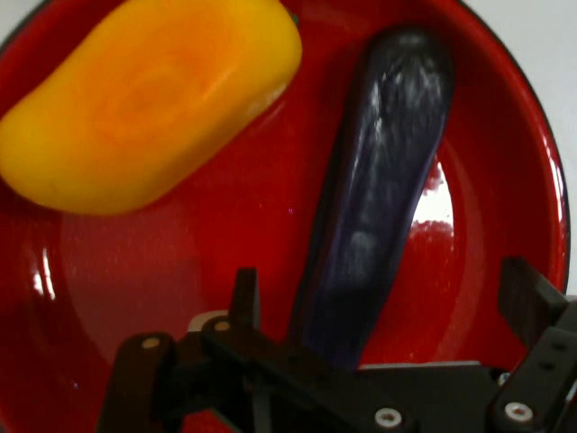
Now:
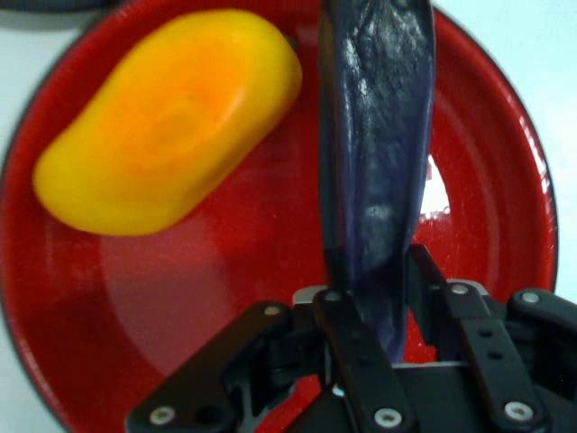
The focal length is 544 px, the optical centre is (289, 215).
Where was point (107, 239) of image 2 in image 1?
[70, 217]
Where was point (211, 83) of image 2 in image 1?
[200, 49]
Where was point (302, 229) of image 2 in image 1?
[288, 226]
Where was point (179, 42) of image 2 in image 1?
[168, 1]
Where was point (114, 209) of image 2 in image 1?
[78, 183]
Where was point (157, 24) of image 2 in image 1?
out of view
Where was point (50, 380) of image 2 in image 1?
out of view
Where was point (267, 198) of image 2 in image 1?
[253, 189]
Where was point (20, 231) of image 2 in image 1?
out of view
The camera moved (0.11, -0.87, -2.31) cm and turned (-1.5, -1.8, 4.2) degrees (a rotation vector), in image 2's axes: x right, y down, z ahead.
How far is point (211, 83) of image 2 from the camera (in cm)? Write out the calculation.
Match in image 1: (200, 49)
Lens distortion: small
With the camera's turn undone = (200, 49) rotated by (1.5, 1.8, -4.2) degrees = (204, 41)
Shift in y = 41 - 83 = -42 px
Pixels from centre = 41 - 215 = -174 px
Depth = (focal length × move down - pixels from centre × move ahead) / shift = (544 × (-0.87) - (-174) × (-2.31)) / (-42) = (-473.28 - 401.94) / (-42) = -875.22 / (-42) = 20.8 cm
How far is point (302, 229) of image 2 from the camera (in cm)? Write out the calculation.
Match in image 1: (288, 226)
Lens distortion: small
With the camera's turn undone = (288, 226) rotated by (1.5, 1.8, -4.2) degrees = (305, 211)
Shift in y = 211 - 229 = -18 px
Pixels from centre = 211 - 215 = -4 px
Depth = (focal length × move down - pixels from centre × move ahead) / shift = (544 × (-0.87) - (-4) × (-2.31)) / (-18) = (-473.28 - 9.24) / (-18) = -482.52 / (-18) = 26.8 cm
